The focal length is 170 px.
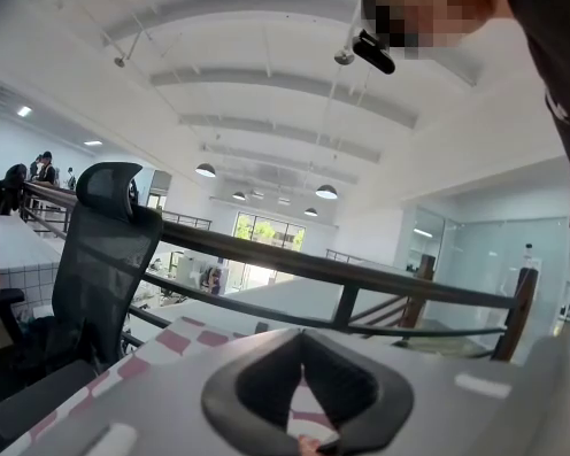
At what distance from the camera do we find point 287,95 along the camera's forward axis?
3.003 metres

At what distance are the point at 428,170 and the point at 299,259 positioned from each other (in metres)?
3.109

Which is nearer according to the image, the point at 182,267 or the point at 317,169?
the point at 317,169

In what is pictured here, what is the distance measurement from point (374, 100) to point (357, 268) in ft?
11.594

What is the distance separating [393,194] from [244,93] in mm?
3779

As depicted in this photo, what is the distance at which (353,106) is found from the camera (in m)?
2.742

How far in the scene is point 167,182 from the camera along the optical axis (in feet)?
15.786

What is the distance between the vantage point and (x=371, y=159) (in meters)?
4.070

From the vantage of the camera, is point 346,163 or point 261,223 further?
point 261,223

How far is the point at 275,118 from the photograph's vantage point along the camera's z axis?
12.641 feet

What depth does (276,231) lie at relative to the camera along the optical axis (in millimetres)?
5780

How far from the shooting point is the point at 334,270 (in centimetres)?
53.8

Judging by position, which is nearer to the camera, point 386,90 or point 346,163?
point 386,90

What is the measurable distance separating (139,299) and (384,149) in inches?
306.88

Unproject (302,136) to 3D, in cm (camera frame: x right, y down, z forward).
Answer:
(42.0, -230.7, 409.0)

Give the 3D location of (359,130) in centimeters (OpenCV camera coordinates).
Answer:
(160.1, -219.8, 341.3)

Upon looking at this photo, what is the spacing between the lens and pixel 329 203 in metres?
5.788

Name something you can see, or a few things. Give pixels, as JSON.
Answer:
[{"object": "chair", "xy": [98, 260]}]
